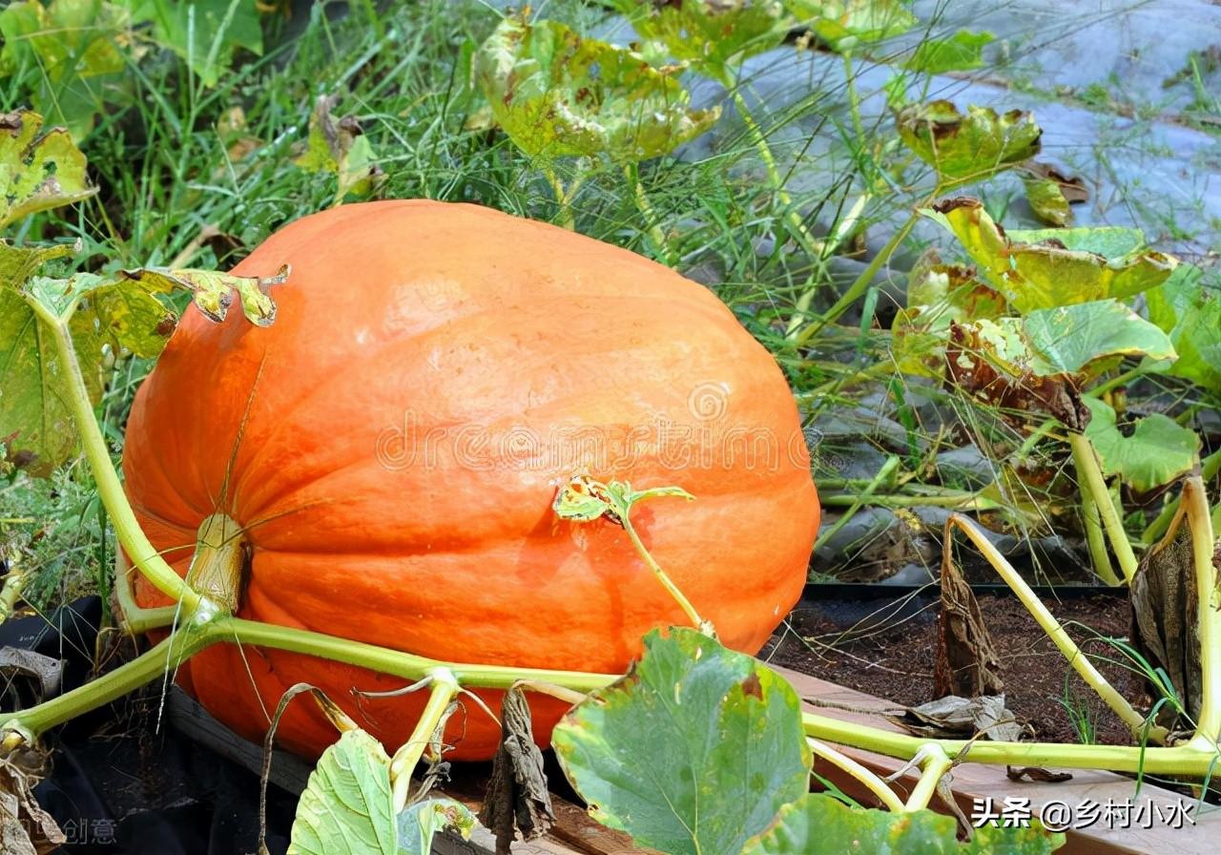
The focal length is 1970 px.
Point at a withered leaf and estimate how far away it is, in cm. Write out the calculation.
Position in the image: (962, 639)
Edges: (946, 537), (972, 697)
Size in the image = sqrt((972 - 946)**2 + (697 - 537)**2) = 162 px
Real size ~ 16.5 cm
Distance = focal length * real size / size in the image = 1970 * 16.5 / 162 = 200.6 cm
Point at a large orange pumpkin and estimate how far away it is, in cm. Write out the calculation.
Position in the image: (465, 459)
Edges: (123, 465), (802, 454)
Size in the image = sqrt((802 - 123)**2 + (465 - 454)**2) = 679 px
Real size ~ 66.4 cm
Distance = focal length * real size / size in the image = 1970 * 66.4 / 679 = 192.6 cm
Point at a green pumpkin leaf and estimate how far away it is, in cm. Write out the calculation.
Position in the image: (1051, 260)
Edges: (924, 213), (1164, 281)
Size in the image = sqrt((1164 - 924)**2 + (281 - 213)**2) = 249 px
Real size ~ 27.3 cm
Distance = focal length * real size / size in the image = 1970 * 27.3 / 249 = 216.0 cm
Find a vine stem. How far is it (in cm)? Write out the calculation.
Position in the image: (107, 468)
Edges: (31, 297), (187, 612)
Size in the image = sqrt((187 - 31)**2 + (612 - 297)**2) = 352 px
Real size ~ 33.5 cm
Distance = focal length * real size / size in the image = 1970 * 33.5 / 352 = 187.5 cm
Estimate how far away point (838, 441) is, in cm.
274.1
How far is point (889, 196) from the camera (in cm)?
279.8
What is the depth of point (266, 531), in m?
1.908
